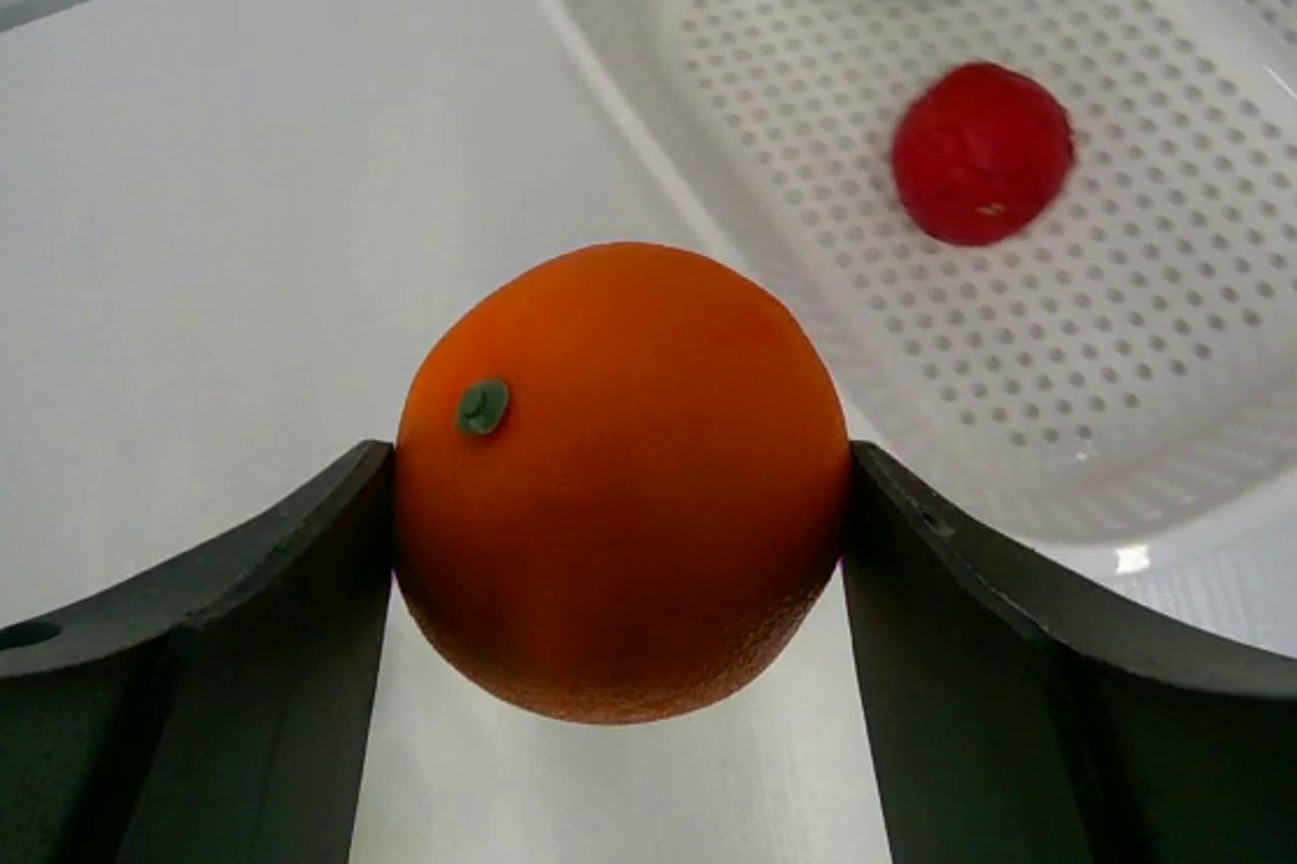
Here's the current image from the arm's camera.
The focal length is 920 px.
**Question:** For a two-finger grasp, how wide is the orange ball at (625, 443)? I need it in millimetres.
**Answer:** 64 millimeters

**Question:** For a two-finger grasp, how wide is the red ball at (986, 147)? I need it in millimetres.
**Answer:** 64 millimeters

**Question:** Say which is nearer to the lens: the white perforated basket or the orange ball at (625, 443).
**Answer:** the orange ball

